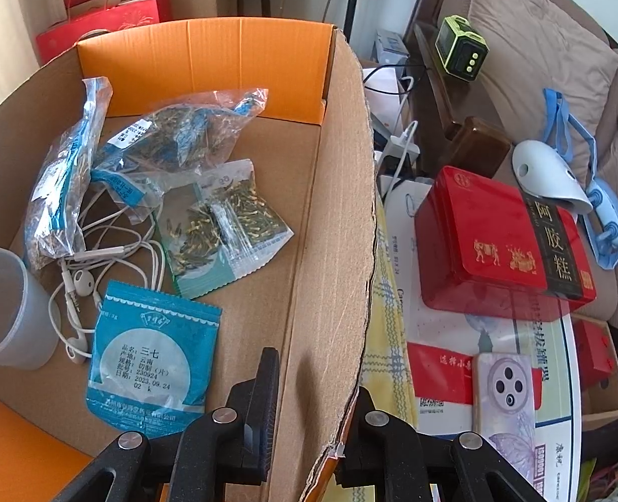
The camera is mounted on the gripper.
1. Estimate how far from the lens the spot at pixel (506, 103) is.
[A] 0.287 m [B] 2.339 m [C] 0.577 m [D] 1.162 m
C
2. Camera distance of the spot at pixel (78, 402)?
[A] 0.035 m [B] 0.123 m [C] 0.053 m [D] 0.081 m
B
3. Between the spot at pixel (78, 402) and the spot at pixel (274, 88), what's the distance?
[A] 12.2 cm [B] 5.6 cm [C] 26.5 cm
C
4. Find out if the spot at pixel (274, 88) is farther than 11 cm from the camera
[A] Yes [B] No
A
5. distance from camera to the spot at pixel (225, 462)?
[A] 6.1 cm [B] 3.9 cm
A
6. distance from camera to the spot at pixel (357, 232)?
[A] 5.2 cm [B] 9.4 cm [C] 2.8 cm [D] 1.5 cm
B
